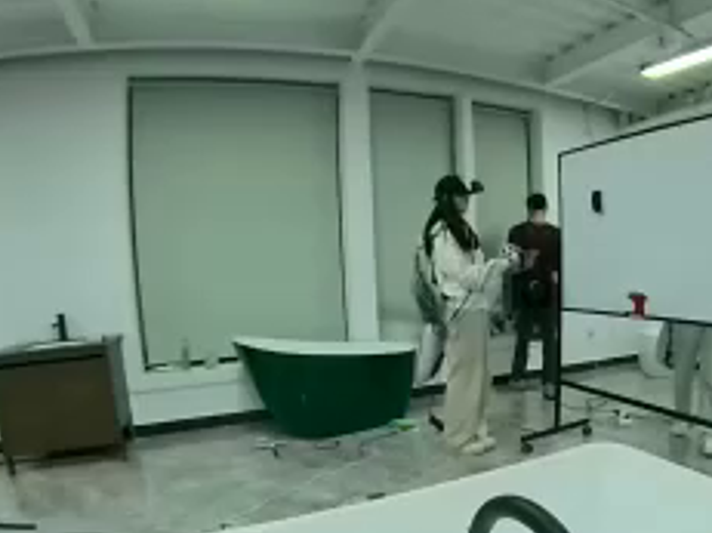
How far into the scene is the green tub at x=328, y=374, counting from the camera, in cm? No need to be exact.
About 347 centimeters.
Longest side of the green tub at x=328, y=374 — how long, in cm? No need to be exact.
Somewhere around 131 centimeters.
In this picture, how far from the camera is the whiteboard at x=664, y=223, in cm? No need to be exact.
241 centimeters.
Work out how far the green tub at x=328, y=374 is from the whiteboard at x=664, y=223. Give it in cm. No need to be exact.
~250 centimeters
